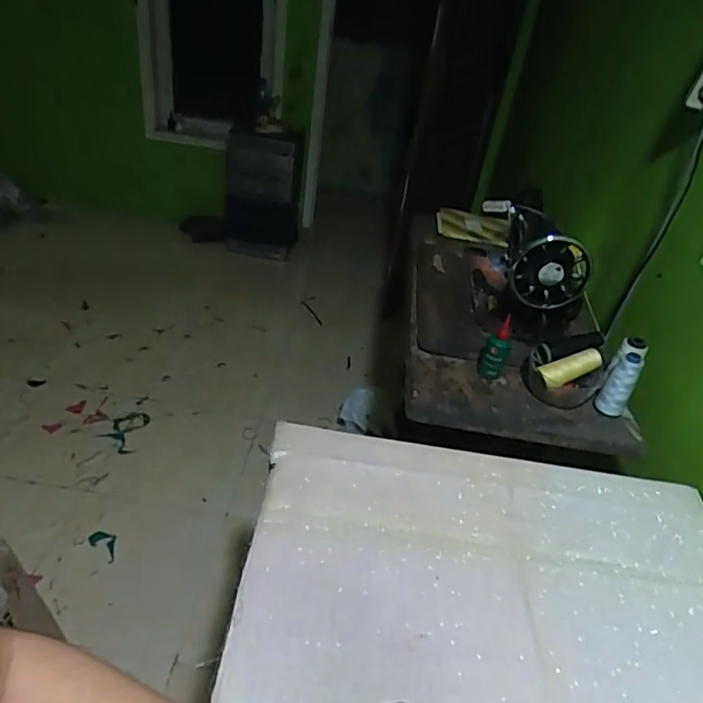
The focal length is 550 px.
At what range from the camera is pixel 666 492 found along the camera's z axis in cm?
76.5

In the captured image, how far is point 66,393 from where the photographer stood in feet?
5.848

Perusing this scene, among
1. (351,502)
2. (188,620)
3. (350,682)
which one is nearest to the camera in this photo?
(350,682)

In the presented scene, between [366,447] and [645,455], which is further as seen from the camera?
[645,455]

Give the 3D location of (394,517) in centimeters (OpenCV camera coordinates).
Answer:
(5.3, 20.8, 68.7)

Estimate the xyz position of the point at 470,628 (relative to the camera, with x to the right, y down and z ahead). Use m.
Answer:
(0.127, 0.296, 0.588)

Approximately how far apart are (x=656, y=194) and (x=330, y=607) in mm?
908

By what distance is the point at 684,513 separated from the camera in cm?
74.0

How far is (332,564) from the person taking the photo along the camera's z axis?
2.076 feet

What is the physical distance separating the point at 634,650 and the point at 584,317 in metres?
0.595

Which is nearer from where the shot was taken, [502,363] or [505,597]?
[505,597]

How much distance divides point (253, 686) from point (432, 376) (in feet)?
1.830

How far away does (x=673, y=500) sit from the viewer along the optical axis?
75.6 centimetres

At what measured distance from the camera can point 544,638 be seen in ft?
1.945

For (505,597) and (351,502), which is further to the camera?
(351,502)

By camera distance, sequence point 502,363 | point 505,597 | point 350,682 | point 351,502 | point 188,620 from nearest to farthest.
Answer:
point 350,682 → point 505,597 → point 351,502 → point 502,363 → point 188,620

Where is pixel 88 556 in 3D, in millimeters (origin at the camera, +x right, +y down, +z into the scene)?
(-654, 511, 1370)

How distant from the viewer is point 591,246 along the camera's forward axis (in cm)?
119.0

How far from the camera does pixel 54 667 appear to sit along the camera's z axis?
0.318 metres

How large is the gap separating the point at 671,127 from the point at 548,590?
2.585ft

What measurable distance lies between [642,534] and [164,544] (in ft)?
3.761

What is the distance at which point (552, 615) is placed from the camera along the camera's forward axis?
0.615m

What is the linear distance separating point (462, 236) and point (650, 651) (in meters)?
0.959
